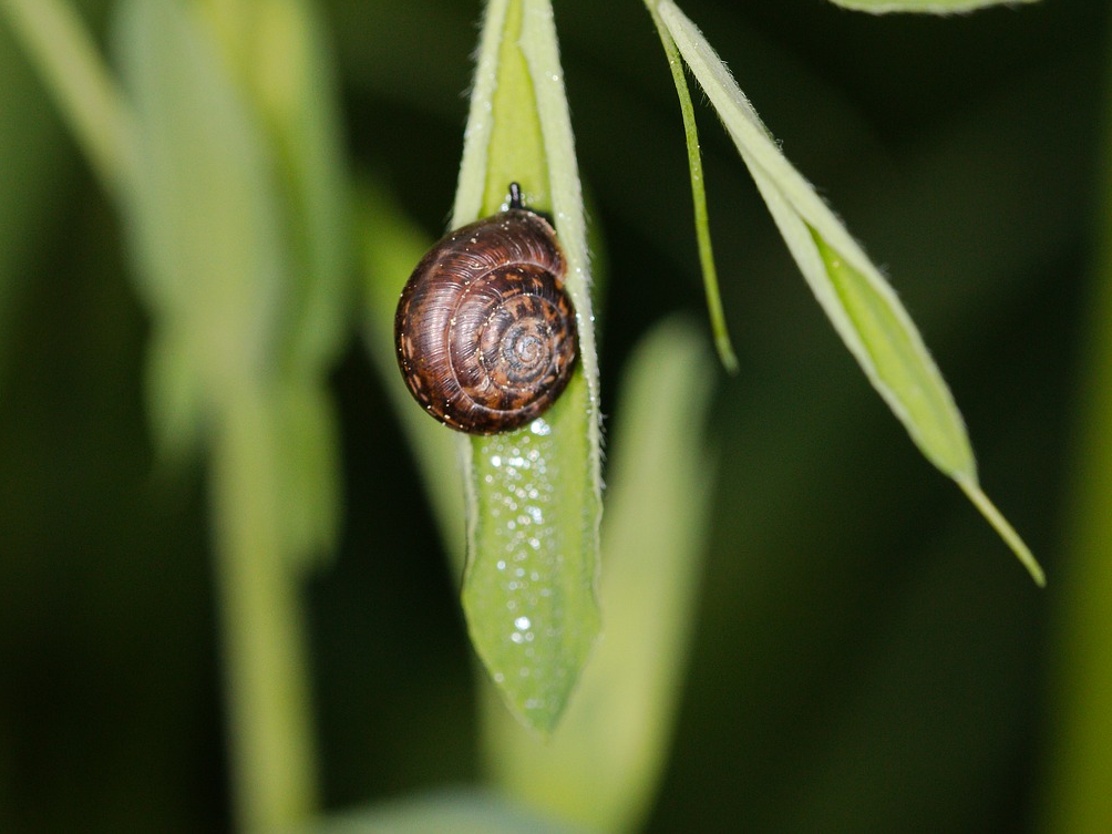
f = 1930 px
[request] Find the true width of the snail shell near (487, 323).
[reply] 1.6 cm
